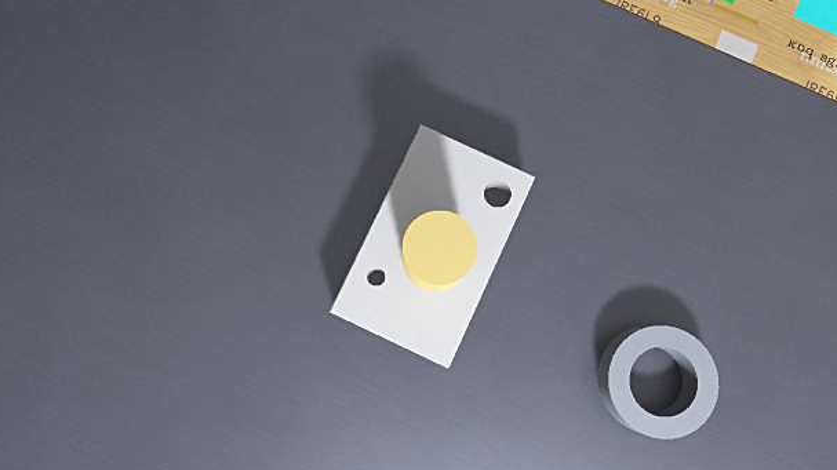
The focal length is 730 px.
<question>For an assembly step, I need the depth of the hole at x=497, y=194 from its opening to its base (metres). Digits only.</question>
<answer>0.015</answer>
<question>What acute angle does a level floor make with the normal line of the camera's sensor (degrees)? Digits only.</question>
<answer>82</answer>
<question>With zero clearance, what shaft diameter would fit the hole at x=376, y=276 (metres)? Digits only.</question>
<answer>0.008</answer>
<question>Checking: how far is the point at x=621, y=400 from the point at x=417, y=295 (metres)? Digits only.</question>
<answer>0.106</answer>
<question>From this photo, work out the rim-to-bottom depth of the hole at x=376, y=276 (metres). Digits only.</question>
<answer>0.010</answer>
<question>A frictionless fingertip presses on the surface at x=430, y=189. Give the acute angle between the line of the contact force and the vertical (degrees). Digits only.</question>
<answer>0</answer>
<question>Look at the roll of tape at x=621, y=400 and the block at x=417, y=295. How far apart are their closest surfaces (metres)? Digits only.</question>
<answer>0.068</answer>
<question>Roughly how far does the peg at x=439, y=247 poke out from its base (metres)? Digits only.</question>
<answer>0.048</answer>
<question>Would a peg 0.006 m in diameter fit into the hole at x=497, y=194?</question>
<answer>yes</answer>
